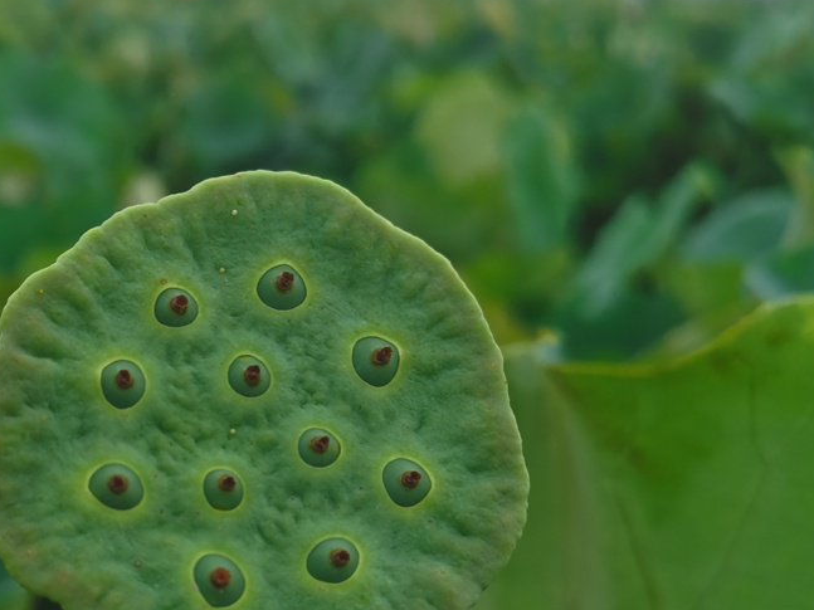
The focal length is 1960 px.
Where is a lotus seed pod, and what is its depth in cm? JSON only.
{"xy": [256, 440], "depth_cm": 34.0}
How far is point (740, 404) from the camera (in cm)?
43.3
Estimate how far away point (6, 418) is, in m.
0.33
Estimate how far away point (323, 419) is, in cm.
34.1
